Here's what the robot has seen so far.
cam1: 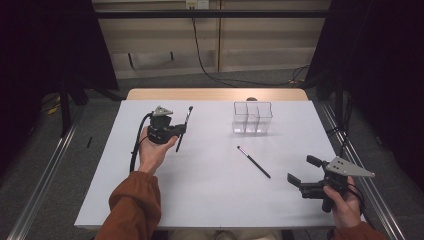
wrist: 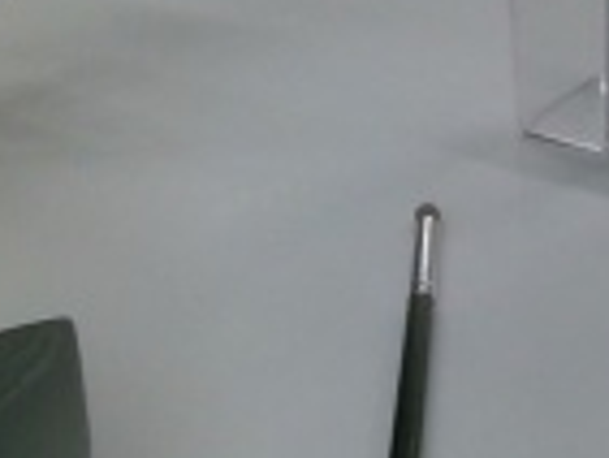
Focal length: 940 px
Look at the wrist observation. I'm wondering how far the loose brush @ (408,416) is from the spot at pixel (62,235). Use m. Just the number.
0.16
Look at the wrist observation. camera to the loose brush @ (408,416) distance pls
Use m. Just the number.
0.23
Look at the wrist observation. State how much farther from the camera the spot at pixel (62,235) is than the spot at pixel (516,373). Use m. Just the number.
0.10
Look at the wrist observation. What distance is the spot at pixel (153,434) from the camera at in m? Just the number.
0.25
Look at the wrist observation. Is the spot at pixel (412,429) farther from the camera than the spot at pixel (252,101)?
no
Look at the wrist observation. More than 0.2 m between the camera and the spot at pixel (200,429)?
yes
